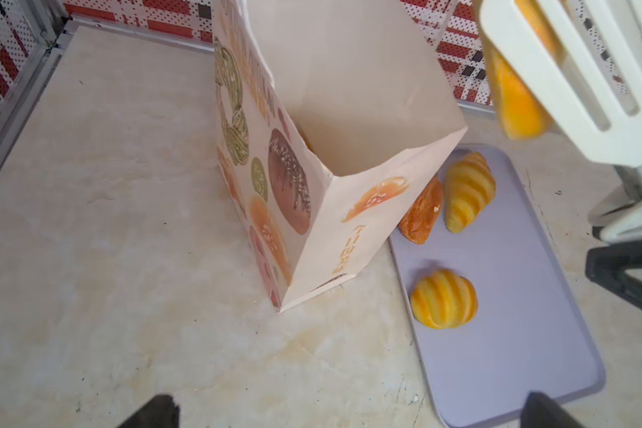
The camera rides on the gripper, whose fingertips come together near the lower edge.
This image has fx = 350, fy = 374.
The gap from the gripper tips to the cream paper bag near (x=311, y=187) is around 13.9cm.
